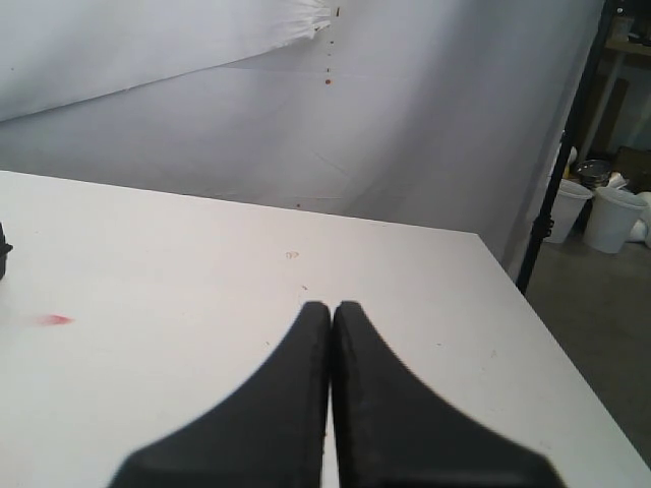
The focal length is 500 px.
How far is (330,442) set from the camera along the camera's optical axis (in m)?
0.36

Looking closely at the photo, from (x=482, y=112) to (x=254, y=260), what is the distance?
0.61m

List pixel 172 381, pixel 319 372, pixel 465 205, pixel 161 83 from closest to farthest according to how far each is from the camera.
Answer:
pixel 319 372, pixel 172 381, pixel 161 83, pixel 465 205

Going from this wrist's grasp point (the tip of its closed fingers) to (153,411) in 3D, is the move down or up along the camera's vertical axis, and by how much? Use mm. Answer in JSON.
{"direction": "down", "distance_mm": 98}

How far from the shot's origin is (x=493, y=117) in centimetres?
97.0

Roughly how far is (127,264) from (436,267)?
0.36 meters

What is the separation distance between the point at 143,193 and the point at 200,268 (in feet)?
0.66

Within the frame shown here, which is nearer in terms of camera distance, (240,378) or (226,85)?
(240,378)

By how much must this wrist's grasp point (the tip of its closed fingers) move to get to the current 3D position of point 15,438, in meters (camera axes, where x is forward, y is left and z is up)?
(0.198, 0.196, -0.101)

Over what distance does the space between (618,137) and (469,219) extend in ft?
8.77

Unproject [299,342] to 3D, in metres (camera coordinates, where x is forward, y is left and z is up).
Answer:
(0.094, 0.005, -0.022)

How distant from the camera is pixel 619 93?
10.034 ft

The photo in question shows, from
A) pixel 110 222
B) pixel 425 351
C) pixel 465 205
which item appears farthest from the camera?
pixel 465 205

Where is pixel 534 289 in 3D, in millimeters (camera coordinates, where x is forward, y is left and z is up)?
(1997, -831, -258)

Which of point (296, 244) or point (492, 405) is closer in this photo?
point (492, 405)

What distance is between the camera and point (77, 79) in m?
0.87

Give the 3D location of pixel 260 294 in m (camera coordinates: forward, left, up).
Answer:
(0.509, 0.065, -0.071)

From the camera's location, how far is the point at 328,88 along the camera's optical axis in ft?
3.02

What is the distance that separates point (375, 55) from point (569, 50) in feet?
1.16

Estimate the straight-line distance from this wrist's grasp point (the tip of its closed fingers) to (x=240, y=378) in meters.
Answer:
0.30

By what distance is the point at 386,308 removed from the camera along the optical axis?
0.52m

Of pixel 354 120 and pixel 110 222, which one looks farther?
pixel 354 120

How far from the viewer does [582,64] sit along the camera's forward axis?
3.070 ft

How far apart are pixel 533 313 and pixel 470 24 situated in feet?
1.84

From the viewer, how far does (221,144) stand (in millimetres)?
947

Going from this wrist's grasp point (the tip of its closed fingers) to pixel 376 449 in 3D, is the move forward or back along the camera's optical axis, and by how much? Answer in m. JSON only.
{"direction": "back", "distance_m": 0.062}

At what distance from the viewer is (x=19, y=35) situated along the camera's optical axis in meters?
0.82
